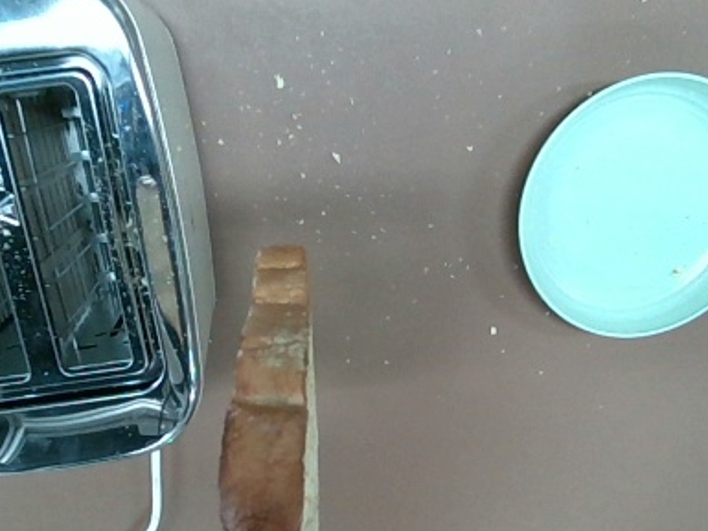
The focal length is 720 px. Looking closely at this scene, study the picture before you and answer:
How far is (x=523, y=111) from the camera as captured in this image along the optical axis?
0.53 m

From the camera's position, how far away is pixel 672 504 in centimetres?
64.9

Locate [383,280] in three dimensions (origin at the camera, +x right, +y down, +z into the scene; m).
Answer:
(0.022, 0.012, 0.551)

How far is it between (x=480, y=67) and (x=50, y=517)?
1.603 feet

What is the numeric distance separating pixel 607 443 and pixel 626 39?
330 mm

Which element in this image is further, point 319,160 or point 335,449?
point 335,449

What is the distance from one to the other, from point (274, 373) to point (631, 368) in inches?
20.05

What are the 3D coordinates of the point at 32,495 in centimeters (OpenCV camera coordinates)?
(-26.3, 18.8, 55.4)

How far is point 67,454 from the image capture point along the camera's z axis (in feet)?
1.17

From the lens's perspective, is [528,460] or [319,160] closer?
[319,160]

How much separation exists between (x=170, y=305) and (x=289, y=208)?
0.19 metres

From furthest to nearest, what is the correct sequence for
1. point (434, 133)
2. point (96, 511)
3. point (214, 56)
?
point (96, 511) → point (434, 133) → point (214, 56)

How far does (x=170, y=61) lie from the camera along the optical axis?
42.3 cm

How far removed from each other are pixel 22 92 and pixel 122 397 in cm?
15.3

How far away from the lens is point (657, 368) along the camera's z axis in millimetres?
608

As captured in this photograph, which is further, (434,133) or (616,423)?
(616,423)

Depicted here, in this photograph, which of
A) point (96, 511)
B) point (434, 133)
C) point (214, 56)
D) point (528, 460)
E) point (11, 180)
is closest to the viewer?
point (11, 180)

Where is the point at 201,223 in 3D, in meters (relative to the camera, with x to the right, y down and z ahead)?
(-0.098, -0.027, 0.456)

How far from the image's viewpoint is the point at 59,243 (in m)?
0.34

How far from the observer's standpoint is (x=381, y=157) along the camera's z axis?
0.53 m

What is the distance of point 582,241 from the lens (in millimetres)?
561

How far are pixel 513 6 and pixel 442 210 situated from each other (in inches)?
5.86

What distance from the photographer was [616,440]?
622mm
